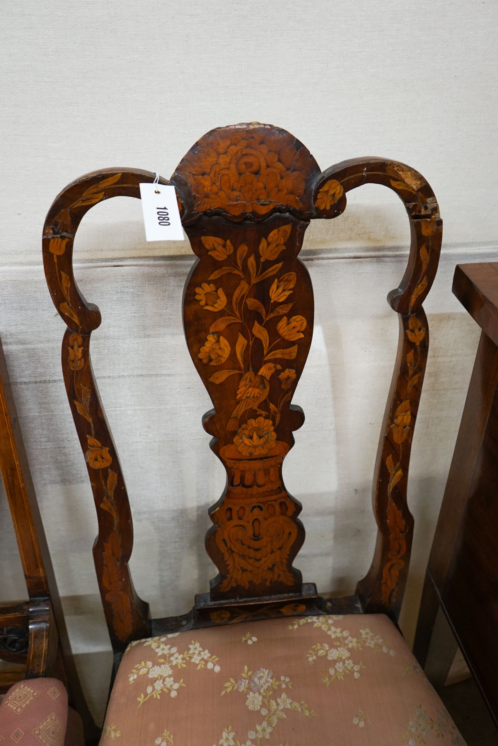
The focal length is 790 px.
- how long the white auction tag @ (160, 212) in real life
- The estimate for the length of the white auction tag @ (160, 212) is 6.2 cm.
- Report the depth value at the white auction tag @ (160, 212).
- The depth of the white auction tag @ (160, 212) is 82.8 cm.
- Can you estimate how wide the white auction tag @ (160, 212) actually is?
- Width-wise, the white auction tag @ (160, 212) comes in at 3.7 cm.
